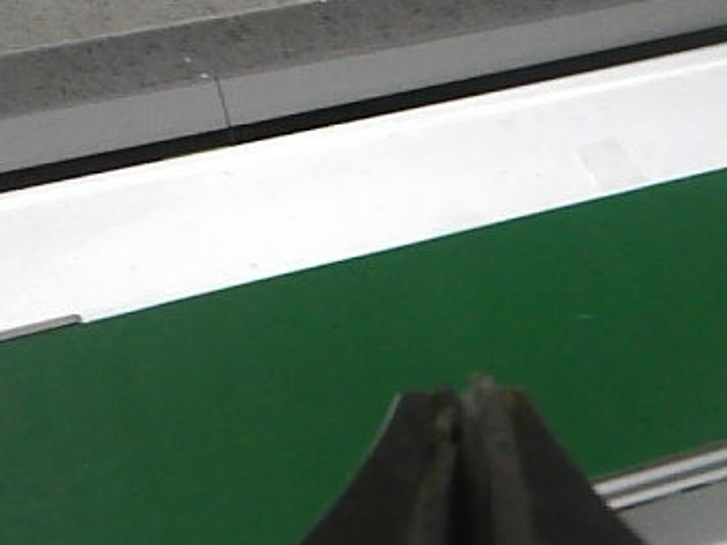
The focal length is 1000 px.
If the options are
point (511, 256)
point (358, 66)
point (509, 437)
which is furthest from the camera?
point (358, 66)

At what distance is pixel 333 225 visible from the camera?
0.597 m

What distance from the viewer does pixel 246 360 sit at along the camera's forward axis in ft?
1.457

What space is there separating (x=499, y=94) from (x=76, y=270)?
0.290 metres

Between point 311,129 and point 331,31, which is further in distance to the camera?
point 311,129

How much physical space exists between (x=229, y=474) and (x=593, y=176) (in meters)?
0.305

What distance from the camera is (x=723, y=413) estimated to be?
388 mm

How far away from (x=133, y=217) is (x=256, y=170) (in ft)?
0.261

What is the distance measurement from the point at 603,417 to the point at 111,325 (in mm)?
224

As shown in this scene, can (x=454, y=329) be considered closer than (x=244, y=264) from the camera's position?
Yes

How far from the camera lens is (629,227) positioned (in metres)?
0.469

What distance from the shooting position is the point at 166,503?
15.69 inches

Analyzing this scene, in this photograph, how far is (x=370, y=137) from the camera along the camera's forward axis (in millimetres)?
653

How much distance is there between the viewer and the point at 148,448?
1.371ft

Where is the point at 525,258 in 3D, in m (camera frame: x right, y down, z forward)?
(0.076, -0.007, 0.464)

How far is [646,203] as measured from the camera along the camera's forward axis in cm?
47.9

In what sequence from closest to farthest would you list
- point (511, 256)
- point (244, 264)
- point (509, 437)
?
point (509, 437) < point (511, 256) < point (244, 264)

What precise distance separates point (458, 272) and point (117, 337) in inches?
6.13

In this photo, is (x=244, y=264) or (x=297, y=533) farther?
(x=244, y=264)

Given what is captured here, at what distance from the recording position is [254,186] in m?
0.632

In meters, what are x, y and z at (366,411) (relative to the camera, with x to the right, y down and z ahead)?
(0.002, 0.057, 0.416)

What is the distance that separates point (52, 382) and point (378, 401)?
142 millimetres

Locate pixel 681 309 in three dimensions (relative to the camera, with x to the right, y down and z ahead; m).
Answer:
(0.139, 0.016, 0.429)
